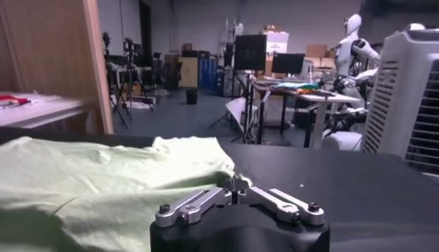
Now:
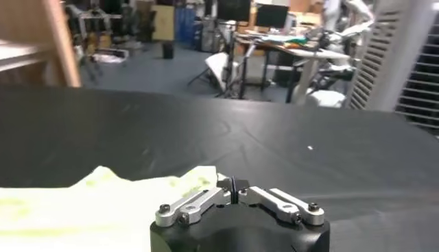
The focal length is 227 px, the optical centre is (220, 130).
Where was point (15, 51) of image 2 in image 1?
[65, 104]
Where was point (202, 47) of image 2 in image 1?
[224, 93]
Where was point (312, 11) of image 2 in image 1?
[329, 57]
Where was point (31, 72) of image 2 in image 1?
[75, 122]
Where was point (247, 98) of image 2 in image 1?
[264, 141]
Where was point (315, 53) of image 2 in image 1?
[326, 98]
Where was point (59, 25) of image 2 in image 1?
[101, 81]
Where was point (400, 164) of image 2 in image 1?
[384, 201]
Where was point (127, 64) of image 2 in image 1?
[155, 110]
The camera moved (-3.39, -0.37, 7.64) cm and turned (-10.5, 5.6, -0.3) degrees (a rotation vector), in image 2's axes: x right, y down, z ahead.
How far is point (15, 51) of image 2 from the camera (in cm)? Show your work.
In image 1: (65, 104)
Lens distortion: small
With the camera's turn undone = (65, 104) rotated by (10.5, -5.6, 0.3) degrees = (23, 56)
Parallax in x = 23 − 15 = 8 px, too small to triangulate
Depth by eye ≈ 84.0 cm
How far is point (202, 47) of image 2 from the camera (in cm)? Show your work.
In image 1: (224, 93)
Lens distortion: small
With the camera's turn undone = (224, 93) rotated by (10.5, -5.6, 0.3) degrees = (202, 48)
Parallax in y = 48 − 47 = 1 px, too small to triangulate
Depth by eye ≈ 602.5 cm
